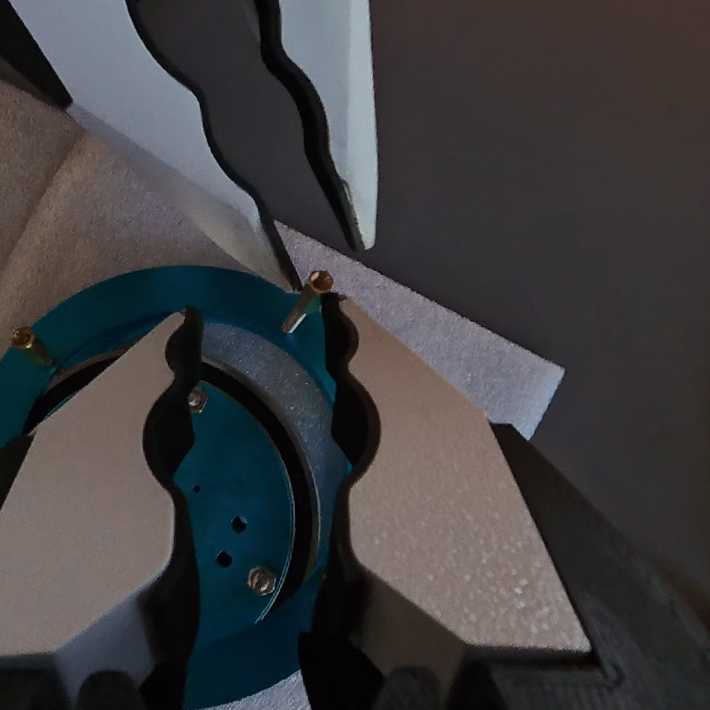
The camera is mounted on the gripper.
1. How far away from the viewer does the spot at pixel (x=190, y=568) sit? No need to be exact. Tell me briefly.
Looking through the camera, the spot at pixel (x=190, y=568) is about 7 cm away.
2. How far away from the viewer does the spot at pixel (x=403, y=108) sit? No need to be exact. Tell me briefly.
Looking through the camera, the spot at pixel (x=403, y=108) is about 19 cm away.
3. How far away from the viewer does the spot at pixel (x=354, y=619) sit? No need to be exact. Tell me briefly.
Looking through the camera, the spot at pixel (x=354, y=619) is about 7 cm away.
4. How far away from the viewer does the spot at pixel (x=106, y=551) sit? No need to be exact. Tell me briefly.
Looking through the camera, the spot at pixel (x=106, y=551) is about 7 cm away.
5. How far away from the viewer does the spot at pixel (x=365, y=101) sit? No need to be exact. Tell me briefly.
Looking through the camera, the spot at pixel (x=365, y=101) is about 13 cm away.
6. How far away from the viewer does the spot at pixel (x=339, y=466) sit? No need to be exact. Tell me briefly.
Looking through the camera, the spot at pixel (x=339, y=466) is about 17 cm away.
